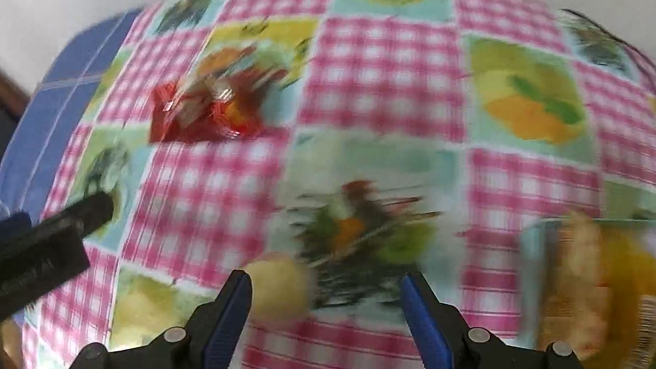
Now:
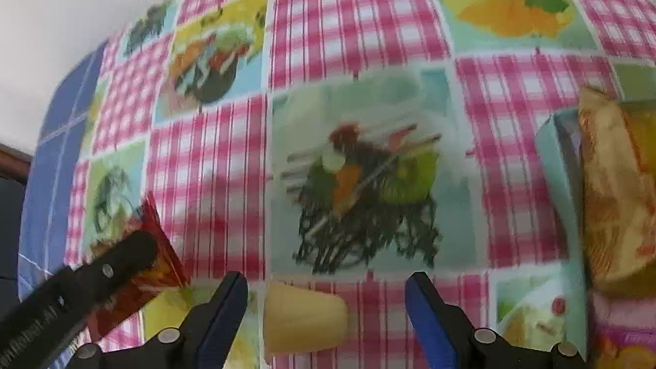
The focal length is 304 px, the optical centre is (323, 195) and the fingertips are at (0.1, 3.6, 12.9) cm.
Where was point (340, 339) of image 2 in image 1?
[309, 367]
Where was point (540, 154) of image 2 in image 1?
[520, 249]
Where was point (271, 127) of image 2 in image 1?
[290, 160]
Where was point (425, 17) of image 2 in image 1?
[455, 99]
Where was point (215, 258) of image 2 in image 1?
[207, 267]
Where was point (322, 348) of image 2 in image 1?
out of view
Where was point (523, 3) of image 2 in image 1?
[543, 108]
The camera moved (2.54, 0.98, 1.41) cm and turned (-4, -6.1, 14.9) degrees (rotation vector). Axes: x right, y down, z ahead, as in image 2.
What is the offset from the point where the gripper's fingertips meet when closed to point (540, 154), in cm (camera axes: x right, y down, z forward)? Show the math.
Match in image 1: (520, 249)
Lens distortion: noticeable, but triangulation still works here
Without the rotation = (520, 249) rotated by (4, 6.1, -14.9) degrees = (574, 170)
Disparity in x = 574 − 540 = 34 px
Pixels from centre = 574 − 323 = 251 px
Depth = (focal length × move right − pixels from centre × move ahead) / disparity = (304 × 2.54 − 251 × 1.41) / 34 = (772.16 − 353.91) / 34 = 418.25 / 34 = 12.3 cm
Right of the camera ≈ 10.9 cm
Down from the camera ≈ -2.1 cm
Offset = (right, down, depth) − fingertips = (10.9, -2.1, 12.3) − (0.1, 3.6, 12.9) = (10.8, -5.7, -0.6) cm
Between the fingers? no
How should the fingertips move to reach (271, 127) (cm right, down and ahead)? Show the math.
Match in image 1: (290, 160)
Lens distortion: small
Without the rotation = (290, 160) rotated by (4, 6.1, -14.9) degrees = (311, 144)
Disparity in x = 311 − 271 = 40 px
Pixels from centre = 311 − 323 = -12 px
Depth = (focal length × move right − pixels from centre × move ahead) / disparity = (304 × 2.54 − (-12) × 1.41) / 40 = (772.16 − (-16.92)) / 40 = 789.08 / 40 = 19.7 cm
Right of the camera ≈ -3.5 cm
Down from the camera ≈ -4.6 cm
Offset = (right, down, depth) − fingertips = (-3.5, -4.6, 19.7) − (0.1, 3.6, 12.9) = (-3.6, -8.2, 6.8) cm
Between the fingers? no
